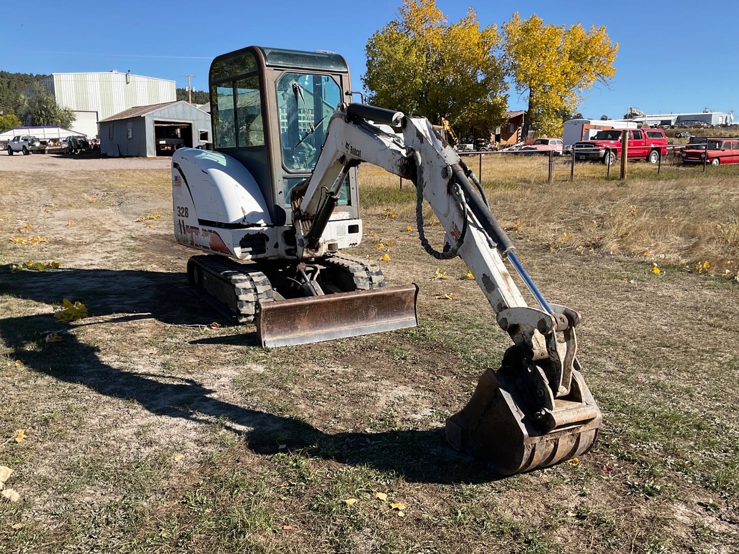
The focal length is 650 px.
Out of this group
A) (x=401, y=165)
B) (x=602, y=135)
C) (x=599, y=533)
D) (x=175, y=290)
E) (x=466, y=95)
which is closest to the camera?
(x=599, y=533)

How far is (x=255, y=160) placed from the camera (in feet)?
25.9

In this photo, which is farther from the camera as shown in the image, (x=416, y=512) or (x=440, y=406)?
(x=440, y=406)

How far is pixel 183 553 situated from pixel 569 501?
7.58 feet

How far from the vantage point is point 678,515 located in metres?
3.88

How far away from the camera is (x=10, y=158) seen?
45.7 m

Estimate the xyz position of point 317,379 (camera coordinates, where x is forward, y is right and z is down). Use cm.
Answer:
(605, -48, 95)

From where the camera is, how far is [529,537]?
144 inches

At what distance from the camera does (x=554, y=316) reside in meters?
3.80

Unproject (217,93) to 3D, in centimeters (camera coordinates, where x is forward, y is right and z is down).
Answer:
(864, -202, -243)

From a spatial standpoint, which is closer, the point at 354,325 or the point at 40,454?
the point at 40,454

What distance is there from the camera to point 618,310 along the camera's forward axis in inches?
327

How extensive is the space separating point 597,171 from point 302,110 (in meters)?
21.2

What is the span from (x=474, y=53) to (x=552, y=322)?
174ft

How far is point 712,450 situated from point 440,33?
5514cm

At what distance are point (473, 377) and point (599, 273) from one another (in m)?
5.34

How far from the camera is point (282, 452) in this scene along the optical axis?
15.2ft

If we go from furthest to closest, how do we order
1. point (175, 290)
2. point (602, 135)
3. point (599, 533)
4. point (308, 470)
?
point (602, 135)
point (175, 290)
point (308, 470)
point (599, 533)

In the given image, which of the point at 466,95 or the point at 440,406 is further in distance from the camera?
the point at 466,95

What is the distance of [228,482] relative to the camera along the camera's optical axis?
167 inches

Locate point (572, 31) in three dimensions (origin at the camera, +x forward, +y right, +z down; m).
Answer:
(52.05, 16.28, -19.67)

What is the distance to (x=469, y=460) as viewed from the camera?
4.49 metres

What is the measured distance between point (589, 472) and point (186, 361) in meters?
4.01
